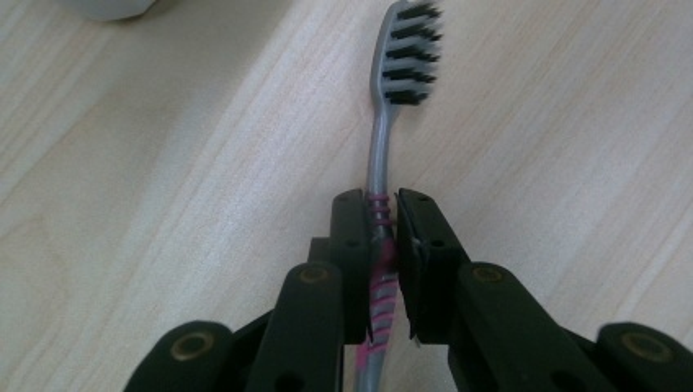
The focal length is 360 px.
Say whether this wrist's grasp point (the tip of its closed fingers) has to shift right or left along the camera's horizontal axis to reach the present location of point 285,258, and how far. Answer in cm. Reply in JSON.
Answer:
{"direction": "left", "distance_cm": 2.9}

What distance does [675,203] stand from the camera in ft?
0.39

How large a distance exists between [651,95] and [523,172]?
5.1cm

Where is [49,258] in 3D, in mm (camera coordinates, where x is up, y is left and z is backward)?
(-20, 93, -110)

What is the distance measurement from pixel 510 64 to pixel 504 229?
0.05 meters

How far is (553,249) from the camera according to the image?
0.388 ft

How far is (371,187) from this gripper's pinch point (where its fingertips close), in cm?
2.1

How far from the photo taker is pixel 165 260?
0.11m

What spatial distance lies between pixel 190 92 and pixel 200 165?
0.076 feet

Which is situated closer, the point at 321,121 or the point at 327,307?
the point at 327,307

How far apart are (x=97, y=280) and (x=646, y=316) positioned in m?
0.18

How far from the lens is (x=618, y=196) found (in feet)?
0.39

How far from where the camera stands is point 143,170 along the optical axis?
111mm

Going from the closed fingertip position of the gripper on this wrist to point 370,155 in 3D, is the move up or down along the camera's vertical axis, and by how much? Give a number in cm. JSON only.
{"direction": "up", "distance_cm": 2.0}

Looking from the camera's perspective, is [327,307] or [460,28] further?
[460,28]

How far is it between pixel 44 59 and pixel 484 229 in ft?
0.49

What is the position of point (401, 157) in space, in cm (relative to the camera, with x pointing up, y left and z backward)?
(1.2, -1.8, -11.4)

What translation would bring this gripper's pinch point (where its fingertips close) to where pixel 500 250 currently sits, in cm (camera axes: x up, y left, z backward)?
(-1.1, -4.2, -0.4)

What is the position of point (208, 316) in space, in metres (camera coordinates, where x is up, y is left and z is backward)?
(-0.038, 0.044, -0.113)

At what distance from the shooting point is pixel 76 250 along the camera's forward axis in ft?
0.36

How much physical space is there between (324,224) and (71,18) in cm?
10.1

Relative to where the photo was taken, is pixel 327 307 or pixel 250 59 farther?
pixel 250 59

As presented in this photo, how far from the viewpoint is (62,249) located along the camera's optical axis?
11.0 centimetres

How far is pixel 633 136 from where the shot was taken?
4.65 inches

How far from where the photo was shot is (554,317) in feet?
0.39
